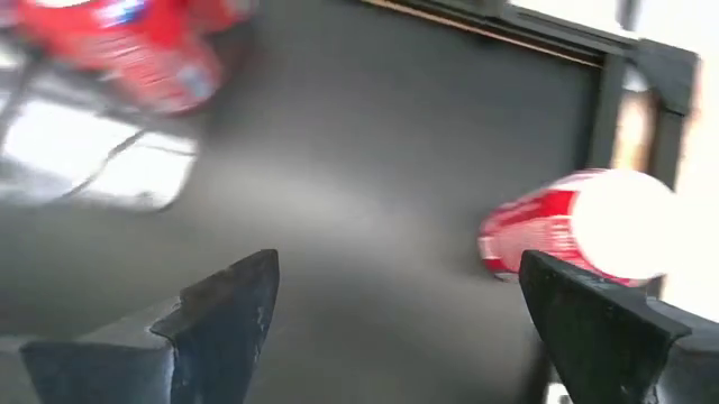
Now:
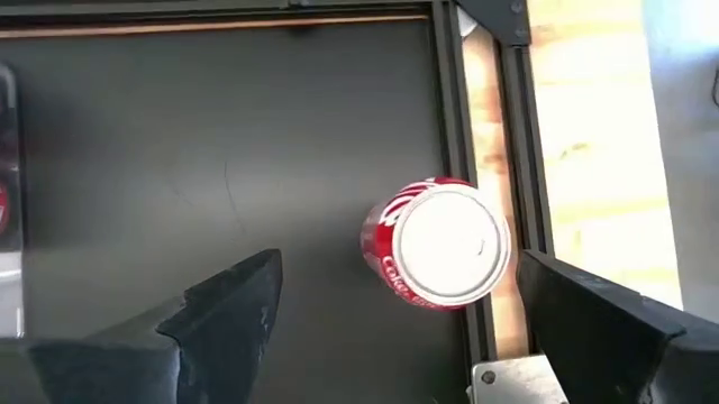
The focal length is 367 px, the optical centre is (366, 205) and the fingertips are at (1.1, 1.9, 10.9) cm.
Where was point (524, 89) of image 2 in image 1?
[675, 155]
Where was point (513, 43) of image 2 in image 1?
[678, 110]
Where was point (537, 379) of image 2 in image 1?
out of view
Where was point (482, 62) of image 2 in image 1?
[639, 120]
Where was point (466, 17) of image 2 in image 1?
[638, 75]
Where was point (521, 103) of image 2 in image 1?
[668, 167]
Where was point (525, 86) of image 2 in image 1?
[675, 154]
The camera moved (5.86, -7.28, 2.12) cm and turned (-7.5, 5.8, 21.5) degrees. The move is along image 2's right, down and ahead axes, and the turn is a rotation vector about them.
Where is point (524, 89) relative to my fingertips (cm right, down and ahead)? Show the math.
In image 1: (675, 155)
Lens distortion: small
Without the rotation = (675, 155) rotated by (7.5, -5.8, -21.5) degrees = (583, 10)
Parallax in y = 10 - 89 = -79 px
Pixels from centre = 10 - 205 = -195 px
Depth = (focal length * move down - pixels from centre * move ahead) / parallax = (367 * (-7.28) - (-195) * 2.12) / (-79) = (-2671.76 - (-413.4)) / (-79) = -2258.36 / (-79) = 28.6 cm
Right of the camera ≈ 12.4 cm
Down from the camera ≈ -9.2 cm
From the fingertips = (right, down, depth) - fingertips = (12.4, -9.2, 28.6) - (1.1, 1.9, 10.9) = (11.3, -11.1, 17.7) cm
Between the fingers? no
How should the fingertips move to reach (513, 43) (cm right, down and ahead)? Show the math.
In image 1: (678, 110)
Lens distortion: small
Without the rotation = (678, 110) rotated by (7.5, -5.8, -21.5) degrees = (573, -35)
Parallax in y = -35 - 43 = -78 px
Pixels from centre = -35 - 205 = -240 px
Depth = (focal length * move down - pixels from centre * move ahead) / parallax = (367 * (-7.28) - (-240) * 2.12) / (-78) = (-2671.76 - (-508.8)) / (-78) = -2162.96 / (-78) = 27.7 cm
Right of the camera ≈ 11.2 cm
Down from the camera ≈ -12.4 cm
From the fingertips = (right, down, depth) - fingertips = (11.2, -12.4, 27.7) - (1.1, 1.9, 10.9) = (10.1, -14.3, 16.8) cm
Between the fingers? no
